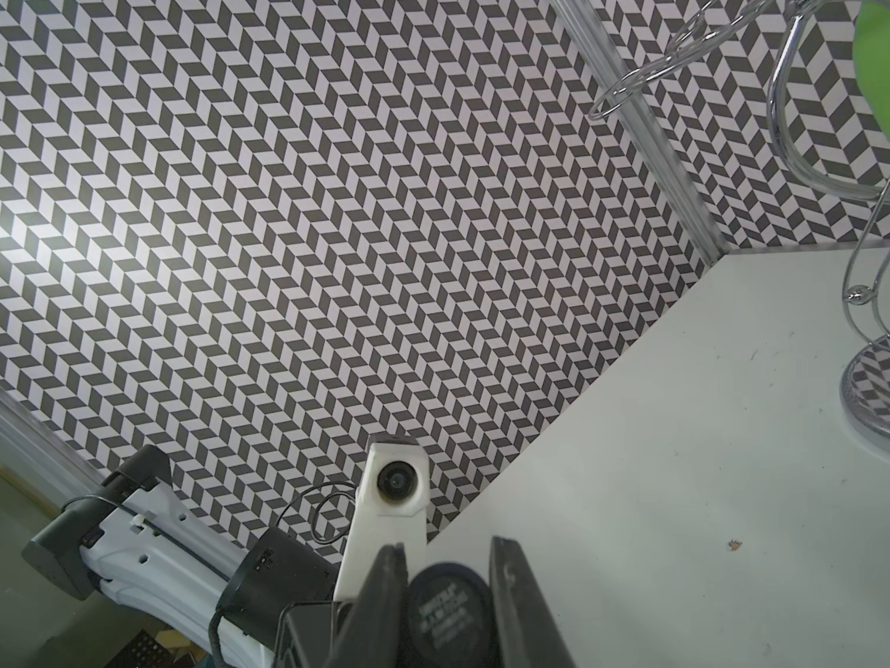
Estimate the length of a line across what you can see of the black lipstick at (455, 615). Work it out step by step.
Real size ≈ 1.6 cm
Edges: (404, 615), (493, 615)
Size in pixels = 493 - 404 = 89 px
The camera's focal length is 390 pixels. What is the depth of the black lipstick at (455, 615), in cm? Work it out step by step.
Distance = focal length × real size / size in pixels = 390 × 1.6 / 89 = 7.0 cm
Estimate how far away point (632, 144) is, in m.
0.651
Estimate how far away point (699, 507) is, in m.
0.373
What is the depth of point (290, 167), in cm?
55.8
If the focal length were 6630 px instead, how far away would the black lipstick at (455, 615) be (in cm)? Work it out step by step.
Distance = focal length × real size / size in pixels = 6630 × 1.6 / 89 = 119.2 cm
